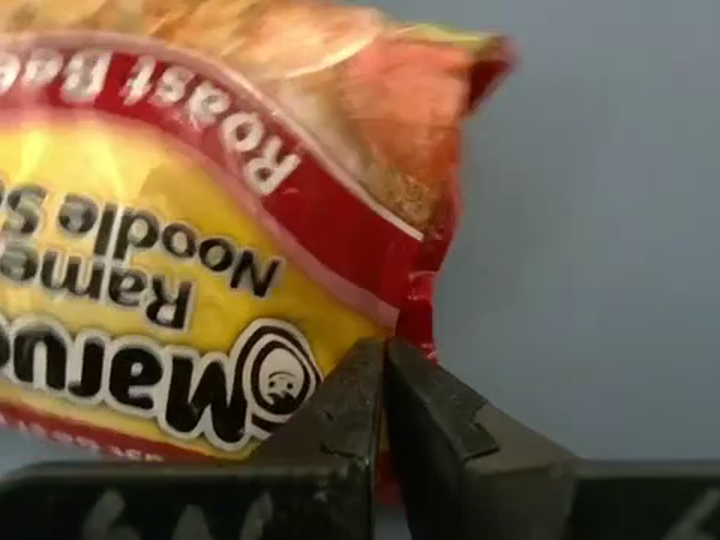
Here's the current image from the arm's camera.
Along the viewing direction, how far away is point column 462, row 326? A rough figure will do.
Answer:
It's about 12 cm away.
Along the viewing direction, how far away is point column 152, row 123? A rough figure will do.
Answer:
It's about 9 cm away.
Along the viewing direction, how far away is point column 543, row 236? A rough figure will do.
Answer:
It's about 13 cm away.
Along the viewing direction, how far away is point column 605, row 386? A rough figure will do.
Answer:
It's about 11 cm away.
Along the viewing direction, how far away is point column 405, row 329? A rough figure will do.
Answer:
It's about 10 cm away.
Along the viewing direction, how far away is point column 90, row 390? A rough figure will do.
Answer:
It's about 8 cm away.
